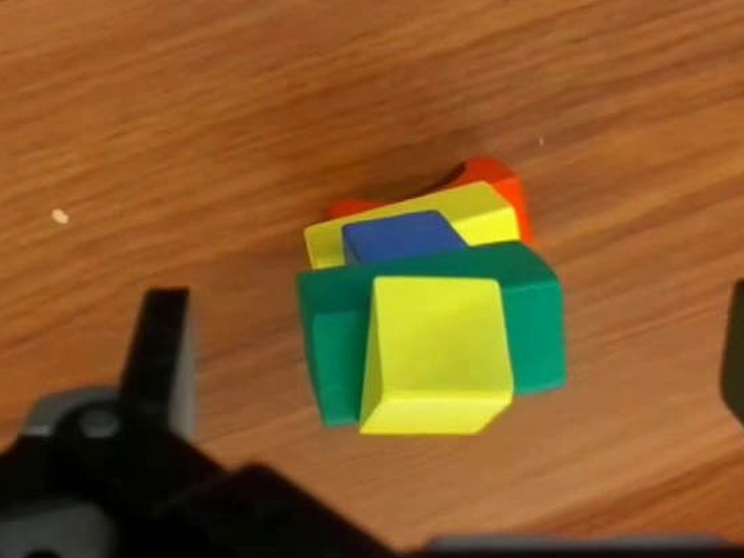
What width must the gripper clear to close on the yellow block located at <437, 362>?
roughly 1.2 in

Please tell me the depth of the yellow block located at <437, 362> as seen from the camera.
roughly 8.6 in

